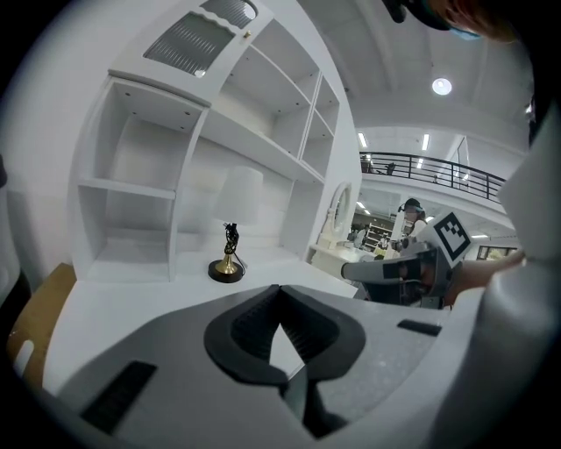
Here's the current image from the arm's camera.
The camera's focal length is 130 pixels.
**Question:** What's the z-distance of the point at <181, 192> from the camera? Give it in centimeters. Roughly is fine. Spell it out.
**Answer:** Twenty-eight centimetres.

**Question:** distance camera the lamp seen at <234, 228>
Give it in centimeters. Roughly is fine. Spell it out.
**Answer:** Forty-four centimetres.

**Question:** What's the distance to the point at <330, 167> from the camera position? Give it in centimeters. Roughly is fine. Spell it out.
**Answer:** Seventy-six centimetres.

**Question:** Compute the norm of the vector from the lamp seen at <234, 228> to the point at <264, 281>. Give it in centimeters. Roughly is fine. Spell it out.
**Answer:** Twenty-three centimetres.

